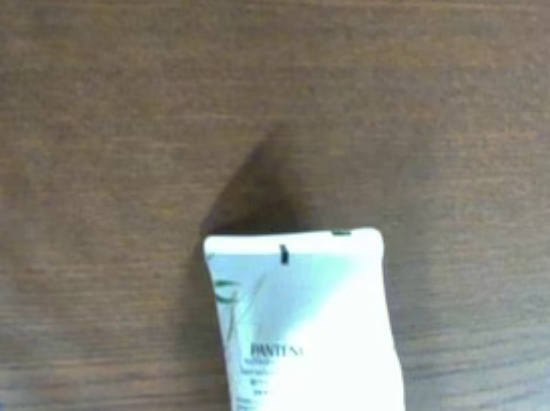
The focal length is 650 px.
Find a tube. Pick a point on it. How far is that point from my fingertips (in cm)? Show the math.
Where the fingertips would meet: pixel (306, 339), depth ≈ 9.5 cm
Tube: pixel (314, 361), depth ≈ 23.0 cm
Ahead = object depth - fingertip depth = 23.0 - 9.5 = 13.5 cm
Right of the fingertips ≈ 0.1 cm
Down from the fingertips ≈ 5.6 cm
Total distance = √(ahead² + right² + down²) = √(13.5² + 0.1² + 5.6²) = 14.6 cm
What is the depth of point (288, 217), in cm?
26.7
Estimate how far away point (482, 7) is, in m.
0.273
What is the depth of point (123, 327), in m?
0.262
